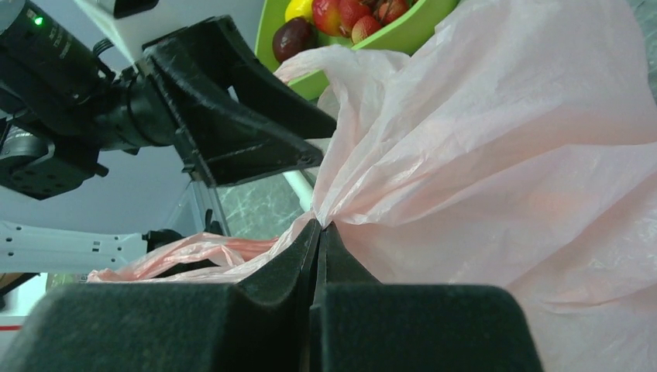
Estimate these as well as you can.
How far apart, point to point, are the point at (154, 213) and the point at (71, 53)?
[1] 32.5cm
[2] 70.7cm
[2]
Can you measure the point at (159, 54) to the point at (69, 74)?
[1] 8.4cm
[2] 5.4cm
[1]
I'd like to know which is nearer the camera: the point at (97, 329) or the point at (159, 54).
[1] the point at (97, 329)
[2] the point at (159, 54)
[1]
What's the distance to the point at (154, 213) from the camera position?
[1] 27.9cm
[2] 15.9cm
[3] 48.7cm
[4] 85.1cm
[4]
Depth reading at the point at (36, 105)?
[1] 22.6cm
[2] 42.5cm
[1]
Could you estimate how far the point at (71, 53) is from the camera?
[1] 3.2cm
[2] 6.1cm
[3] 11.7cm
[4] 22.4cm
[4]
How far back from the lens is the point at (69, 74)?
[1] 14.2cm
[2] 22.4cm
[2]
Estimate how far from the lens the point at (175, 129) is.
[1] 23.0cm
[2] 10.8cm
[1]
